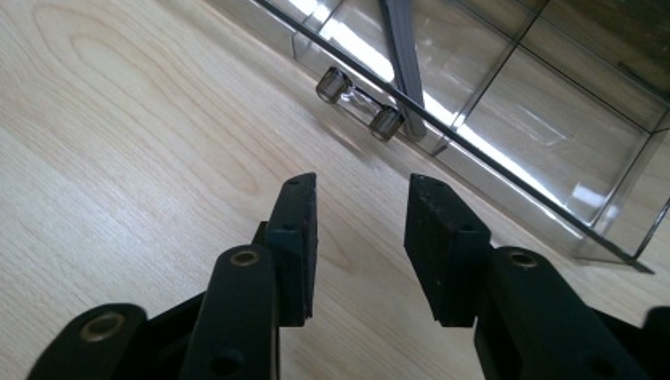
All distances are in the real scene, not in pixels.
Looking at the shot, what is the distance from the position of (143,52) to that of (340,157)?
95 mm

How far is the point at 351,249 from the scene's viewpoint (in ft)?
0.457

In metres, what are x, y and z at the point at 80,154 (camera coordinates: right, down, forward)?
(-0.102, -0.014, 0.139)

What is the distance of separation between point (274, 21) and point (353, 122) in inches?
2.22

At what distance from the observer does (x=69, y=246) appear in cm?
13.3

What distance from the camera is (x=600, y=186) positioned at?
0.488 ft

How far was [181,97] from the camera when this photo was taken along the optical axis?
5.68 inches

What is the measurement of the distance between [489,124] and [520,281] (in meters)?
0.102

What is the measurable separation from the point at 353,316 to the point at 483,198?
0.072m

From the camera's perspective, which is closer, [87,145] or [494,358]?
[494,358]

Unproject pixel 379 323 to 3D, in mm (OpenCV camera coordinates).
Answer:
(17, 52, 136)

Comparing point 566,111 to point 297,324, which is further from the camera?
point 566,111

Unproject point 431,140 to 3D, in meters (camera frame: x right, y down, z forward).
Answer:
(0.038, -0.019, 0.135)

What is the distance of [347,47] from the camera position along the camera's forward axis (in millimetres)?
151

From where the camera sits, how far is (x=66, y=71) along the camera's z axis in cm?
14.3

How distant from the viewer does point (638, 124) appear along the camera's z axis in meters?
0.153

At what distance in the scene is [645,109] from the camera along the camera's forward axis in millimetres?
154

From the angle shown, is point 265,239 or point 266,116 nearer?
point 265,239

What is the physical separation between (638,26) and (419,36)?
10.2 cm

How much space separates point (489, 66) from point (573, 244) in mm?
83

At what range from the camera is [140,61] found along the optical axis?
146 mm
